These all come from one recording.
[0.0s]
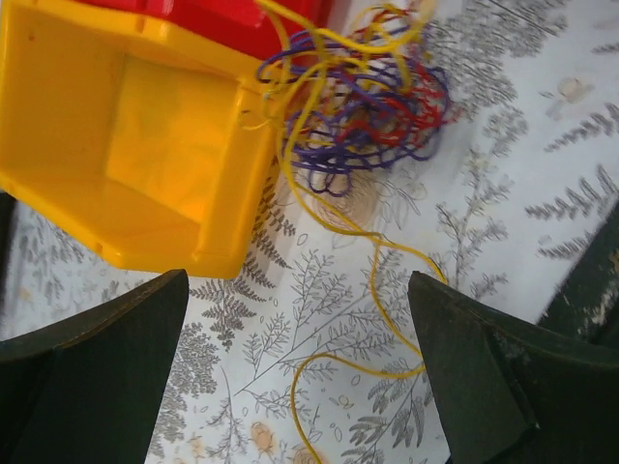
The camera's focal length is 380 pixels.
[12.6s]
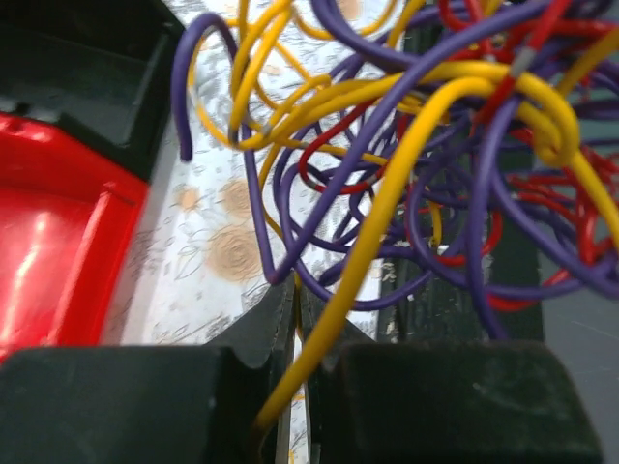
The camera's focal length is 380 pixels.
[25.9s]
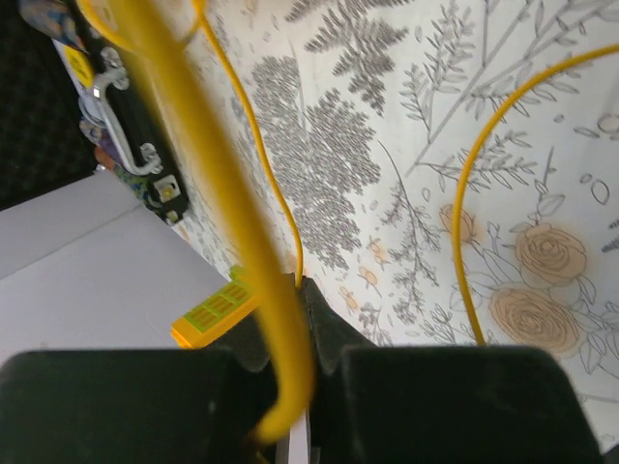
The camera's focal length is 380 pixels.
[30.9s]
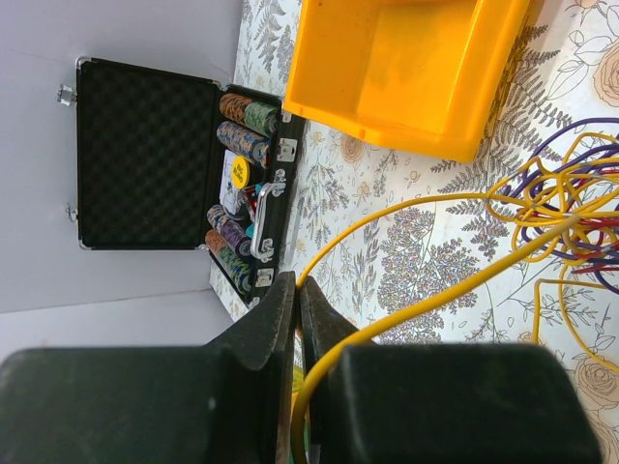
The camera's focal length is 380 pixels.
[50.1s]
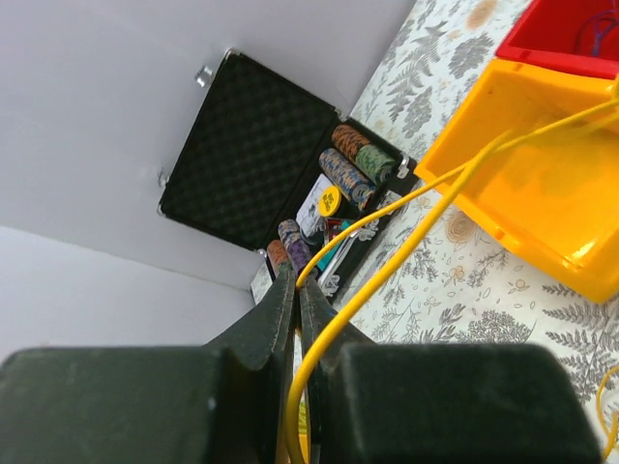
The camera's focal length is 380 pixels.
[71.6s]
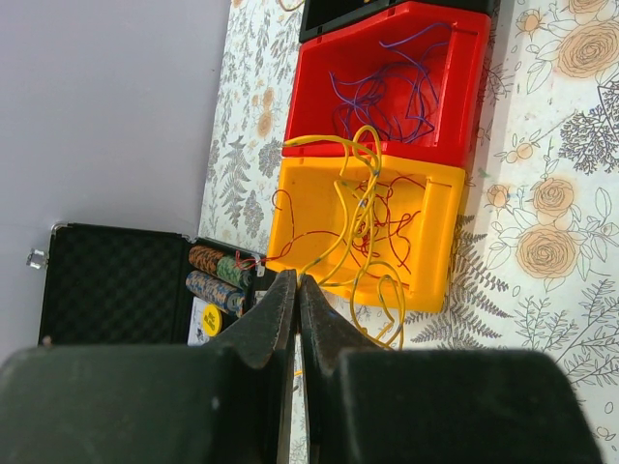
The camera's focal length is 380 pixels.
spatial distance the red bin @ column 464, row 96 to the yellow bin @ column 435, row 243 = 4.6 in.
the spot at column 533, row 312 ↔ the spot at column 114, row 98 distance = 25.3 in.
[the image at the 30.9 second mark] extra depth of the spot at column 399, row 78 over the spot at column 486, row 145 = 2.6 in.
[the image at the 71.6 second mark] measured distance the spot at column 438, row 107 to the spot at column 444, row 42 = 2.6 in.
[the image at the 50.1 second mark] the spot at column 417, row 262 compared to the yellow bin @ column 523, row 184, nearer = The yellow bin @ column 523, row 184.
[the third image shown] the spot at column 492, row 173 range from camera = 6.0 in.
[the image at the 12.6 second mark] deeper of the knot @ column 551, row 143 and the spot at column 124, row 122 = The spot at column 124, row 122.
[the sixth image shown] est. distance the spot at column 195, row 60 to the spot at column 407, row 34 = 19.2 in.
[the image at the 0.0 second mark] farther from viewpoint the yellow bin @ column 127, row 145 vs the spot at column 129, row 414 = The yellow bin @ column 127, row 145.
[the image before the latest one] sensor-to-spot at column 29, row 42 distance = 20.3 in.
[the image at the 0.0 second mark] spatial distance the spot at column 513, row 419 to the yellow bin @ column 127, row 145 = 11.8 in.
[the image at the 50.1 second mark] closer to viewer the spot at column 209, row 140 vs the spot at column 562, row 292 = The spot at column 562, row 292.
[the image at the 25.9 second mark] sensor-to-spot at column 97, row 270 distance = 24.9 in.
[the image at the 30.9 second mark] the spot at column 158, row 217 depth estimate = 26.1 in.
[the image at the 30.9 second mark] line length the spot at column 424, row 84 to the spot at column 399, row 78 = 1.3 in.
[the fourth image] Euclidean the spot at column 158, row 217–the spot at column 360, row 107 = 16.8 in.
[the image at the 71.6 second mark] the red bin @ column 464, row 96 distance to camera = 11.7 in.
